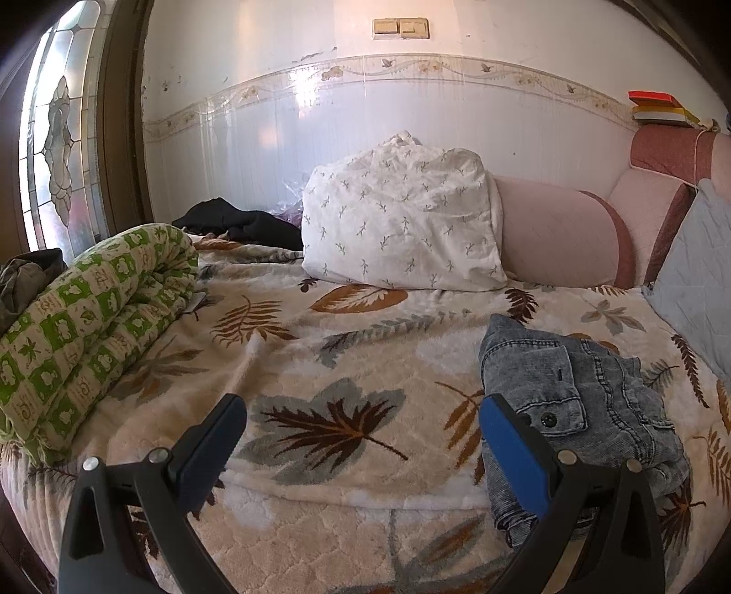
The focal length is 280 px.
Which is nearest the camera out of point (399, 553) and point (323, 425)?
Point (399, 553) is closest.
Tell me the distance between the camera and point (158, 292). (Unit: metres)
Roughly 0.367 m.
How far away from the viewer does point (553, 401) sit in metres?
The depth is 0.185 m.
does the camera sit more than 0.5 m from point (137, 395)
Write 1 for yes and 0 for no.
0
What's the camera's distance to point (217, 266) in metres?
I'd estimate 0.529 m.
